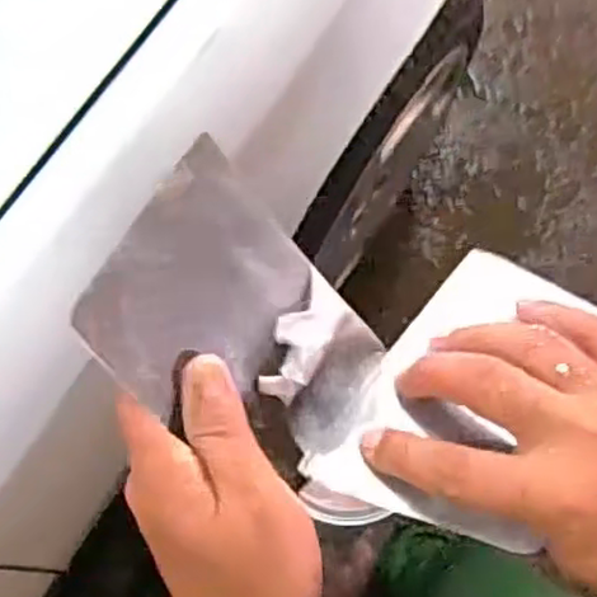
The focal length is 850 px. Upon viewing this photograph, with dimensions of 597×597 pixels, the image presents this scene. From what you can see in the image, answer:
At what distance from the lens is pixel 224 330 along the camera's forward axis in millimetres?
341

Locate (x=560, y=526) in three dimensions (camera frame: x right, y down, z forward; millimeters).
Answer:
(92, 81, 309)

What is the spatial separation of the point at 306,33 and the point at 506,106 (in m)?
0.96

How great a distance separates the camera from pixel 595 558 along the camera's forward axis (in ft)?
1.01

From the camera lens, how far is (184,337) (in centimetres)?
32.8

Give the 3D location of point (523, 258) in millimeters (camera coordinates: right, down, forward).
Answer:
(407, -70, 1600)

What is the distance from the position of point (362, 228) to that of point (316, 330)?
1.00 meters

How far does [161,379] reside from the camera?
31.9 cm

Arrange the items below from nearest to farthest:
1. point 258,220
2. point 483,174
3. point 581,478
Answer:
point 581,478
point 258,220
point 483,174

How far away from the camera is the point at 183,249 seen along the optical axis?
328mm

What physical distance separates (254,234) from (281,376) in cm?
6.0

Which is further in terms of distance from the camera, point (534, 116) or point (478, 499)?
point (534, 116)

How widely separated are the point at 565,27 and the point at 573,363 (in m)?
1.50

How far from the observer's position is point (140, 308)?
1.029 ft

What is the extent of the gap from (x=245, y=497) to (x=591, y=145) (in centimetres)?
144.9

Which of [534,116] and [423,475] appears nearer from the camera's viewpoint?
[423,475]

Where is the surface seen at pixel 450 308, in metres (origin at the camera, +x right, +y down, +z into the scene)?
(0.069, 0.005, 0.399)

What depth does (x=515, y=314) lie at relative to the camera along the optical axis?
38.9cm

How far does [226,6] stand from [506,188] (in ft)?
3.25

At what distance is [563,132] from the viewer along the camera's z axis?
1.64m

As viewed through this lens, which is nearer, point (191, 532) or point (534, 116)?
point (191, 532)

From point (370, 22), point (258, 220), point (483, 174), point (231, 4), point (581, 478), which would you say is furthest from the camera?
point (483, 174)

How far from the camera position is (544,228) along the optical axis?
5.262 feet
